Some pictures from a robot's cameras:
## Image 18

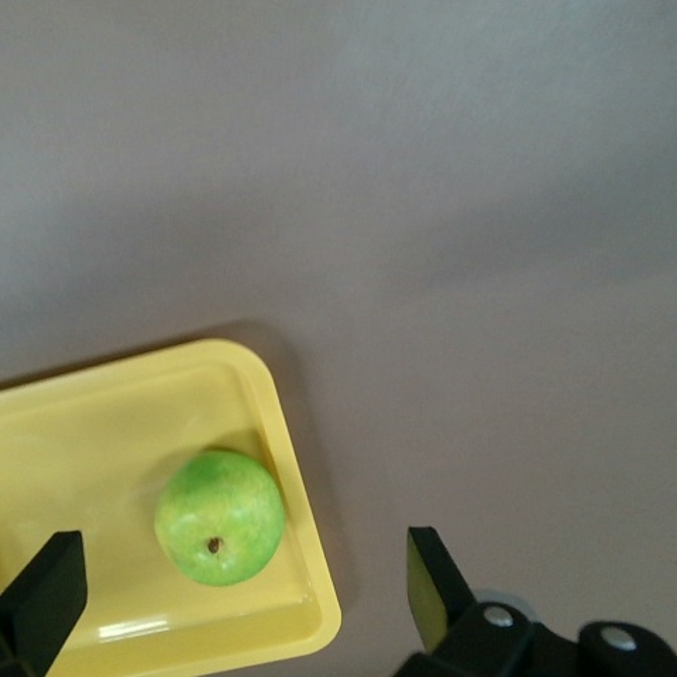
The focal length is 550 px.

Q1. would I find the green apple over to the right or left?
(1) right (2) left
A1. 2

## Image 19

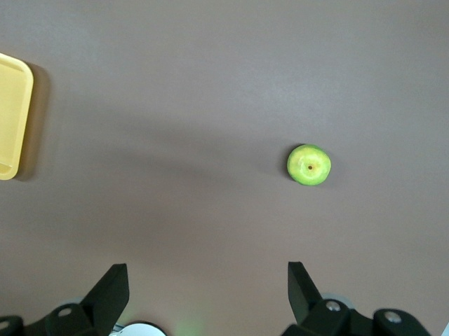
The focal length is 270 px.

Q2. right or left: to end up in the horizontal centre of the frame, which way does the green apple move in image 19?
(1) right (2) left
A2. 2

